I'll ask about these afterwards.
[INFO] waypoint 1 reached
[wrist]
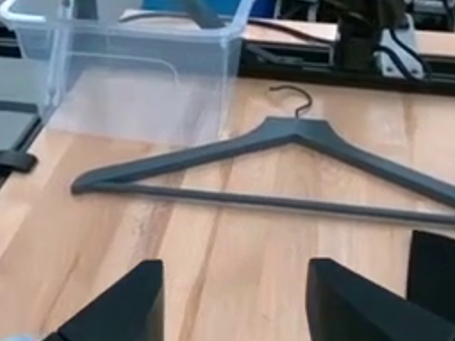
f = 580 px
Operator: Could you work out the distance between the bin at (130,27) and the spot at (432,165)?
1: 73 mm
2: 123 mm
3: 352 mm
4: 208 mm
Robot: 3
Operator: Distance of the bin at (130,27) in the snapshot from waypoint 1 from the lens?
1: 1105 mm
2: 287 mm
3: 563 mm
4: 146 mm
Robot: 3
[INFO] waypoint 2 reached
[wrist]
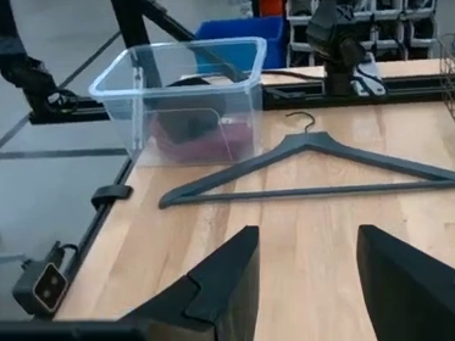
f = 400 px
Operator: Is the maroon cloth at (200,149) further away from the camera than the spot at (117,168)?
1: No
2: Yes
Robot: 1
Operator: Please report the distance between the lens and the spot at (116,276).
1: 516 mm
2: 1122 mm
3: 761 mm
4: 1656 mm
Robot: 1
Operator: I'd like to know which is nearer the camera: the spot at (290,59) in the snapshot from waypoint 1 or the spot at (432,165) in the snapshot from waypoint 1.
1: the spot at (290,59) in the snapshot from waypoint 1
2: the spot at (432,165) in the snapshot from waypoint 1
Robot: 2
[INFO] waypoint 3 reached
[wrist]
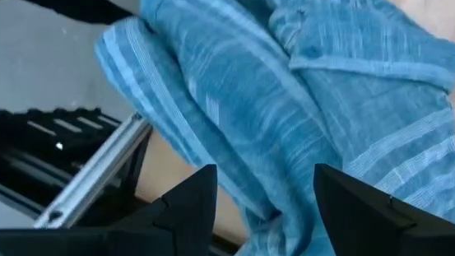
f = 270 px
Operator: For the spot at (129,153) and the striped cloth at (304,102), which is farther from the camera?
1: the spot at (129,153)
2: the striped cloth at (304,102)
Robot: 1
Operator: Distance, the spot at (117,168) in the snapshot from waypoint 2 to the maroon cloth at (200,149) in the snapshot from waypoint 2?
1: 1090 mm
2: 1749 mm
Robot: 2
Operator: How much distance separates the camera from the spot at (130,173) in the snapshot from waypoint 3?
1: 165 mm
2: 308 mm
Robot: 2
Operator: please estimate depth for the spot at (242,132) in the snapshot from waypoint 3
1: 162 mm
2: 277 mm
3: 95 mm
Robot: 1
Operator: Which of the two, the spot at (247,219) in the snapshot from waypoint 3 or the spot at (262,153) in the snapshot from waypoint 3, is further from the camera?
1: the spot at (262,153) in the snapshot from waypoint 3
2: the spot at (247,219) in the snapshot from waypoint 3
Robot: 2
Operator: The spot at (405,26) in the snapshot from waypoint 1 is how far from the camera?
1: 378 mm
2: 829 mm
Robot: 2
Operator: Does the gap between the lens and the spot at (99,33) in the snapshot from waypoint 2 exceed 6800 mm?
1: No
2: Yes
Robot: 1
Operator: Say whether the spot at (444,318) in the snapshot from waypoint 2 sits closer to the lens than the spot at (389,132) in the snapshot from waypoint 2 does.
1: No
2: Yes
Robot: 2
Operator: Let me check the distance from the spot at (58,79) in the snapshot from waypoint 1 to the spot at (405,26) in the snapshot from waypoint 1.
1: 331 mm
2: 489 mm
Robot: 2
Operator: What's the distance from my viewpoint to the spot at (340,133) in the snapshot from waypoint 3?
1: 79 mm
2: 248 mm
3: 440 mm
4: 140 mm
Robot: 4
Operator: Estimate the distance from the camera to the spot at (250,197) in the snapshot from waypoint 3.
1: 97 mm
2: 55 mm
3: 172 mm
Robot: 3
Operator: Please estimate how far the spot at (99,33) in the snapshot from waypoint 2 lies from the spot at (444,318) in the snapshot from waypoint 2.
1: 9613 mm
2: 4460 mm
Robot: 2
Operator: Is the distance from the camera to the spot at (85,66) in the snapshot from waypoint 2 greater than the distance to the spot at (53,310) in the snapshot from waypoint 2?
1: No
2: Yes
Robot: 2
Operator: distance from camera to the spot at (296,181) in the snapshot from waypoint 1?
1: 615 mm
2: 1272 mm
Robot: 1
